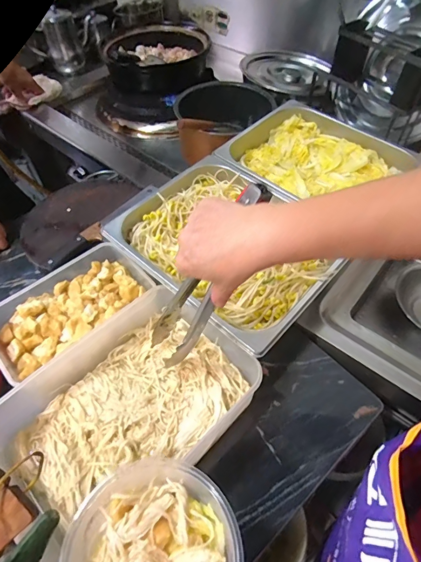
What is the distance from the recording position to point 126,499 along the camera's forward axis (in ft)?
1.064

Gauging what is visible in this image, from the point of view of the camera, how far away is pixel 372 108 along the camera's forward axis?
2.815 ft

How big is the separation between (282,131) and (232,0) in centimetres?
81.2

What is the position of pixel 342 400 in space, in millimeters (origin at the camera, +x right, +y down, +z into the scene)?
(194, 177, 530)

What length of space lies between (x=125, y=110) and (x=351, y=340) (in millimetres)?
900

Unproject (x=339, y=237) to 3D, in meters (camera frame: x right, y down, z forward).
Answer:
(0.097, -0.032, 0.271)

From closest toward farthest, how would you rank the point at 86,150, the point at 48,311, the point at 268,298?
1. the point at 268,298
2. the point at 48,311
3. the point at 86,150

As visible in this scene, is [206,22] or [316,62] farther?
[206,22]

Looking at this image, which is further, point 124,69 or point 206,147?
point 124,69

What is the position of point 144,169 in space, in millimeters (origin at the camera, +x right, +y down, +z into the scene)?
(-161, -271, 873)

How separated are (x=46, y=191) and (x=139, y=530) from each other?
4.082 ft

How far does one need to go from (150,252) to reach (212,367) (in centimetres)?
20.7

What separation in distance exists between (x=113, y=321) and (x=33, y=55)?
46.86 inches

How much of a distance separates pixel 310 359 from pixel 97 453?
1.098 feet

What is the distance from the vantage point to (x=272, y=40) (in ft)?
4.198

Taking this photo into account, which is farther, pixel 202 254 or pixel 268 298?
pixel 268 298

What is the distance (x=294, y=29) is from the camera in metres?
1.218

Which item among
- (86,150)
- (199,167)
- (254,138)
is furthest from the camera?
(86,150)

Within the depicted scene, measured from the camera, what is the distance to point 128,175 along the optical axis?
2.865 ft

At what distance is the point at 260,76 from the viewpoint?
96.7 centimetres

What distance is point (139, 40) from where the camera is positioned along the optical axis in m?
1.165

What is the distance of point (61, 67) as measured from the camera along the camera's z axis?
1247 millimetres

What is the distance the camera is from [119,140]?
1.051m
